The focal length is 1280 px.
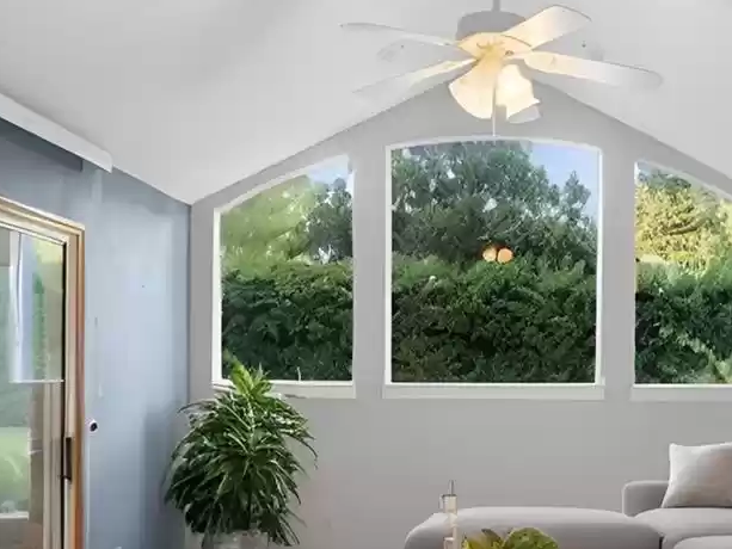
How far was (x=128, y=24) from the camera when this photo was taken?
15.2 ft

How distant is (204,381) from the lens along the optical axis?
808cm

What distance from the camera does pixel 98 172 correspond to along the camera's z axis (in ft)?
20.5

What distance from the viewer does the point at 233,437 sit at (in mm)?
7163

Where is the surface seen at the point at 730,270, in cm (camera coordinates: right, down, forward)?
(234, -3, 806)

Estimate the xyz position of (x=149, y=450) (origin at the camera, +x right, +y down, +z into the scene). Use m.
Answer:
(-1.16, 0.96, 7.08)

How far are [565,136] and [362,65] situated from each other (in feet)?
6.82

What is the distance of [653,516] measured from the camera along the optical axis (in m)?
6.34

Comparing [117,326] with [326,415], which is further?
[326,415]

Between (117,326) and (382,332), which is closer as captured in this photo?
(117,326)

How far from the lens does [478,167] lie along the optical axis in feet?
27.0

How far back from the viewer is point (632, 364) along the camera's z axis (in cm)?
790

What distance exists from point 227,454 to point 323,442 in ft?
2.98

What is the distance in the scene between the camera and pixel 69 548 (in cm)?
568

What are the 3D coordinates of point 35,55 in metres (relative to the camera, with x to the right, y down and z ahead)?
(-1.10, -0.73, 4.55)

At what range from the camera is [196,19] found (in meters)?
4.90

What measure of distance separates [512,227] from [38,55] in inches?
164

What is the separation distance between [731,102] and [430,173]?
2.33m

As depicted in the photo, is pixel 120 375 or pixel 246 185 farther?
pixel 246 185

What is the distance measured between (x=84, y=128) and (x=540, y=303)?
3.45m

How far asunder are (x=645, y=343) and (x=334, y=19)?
3365 millimetres
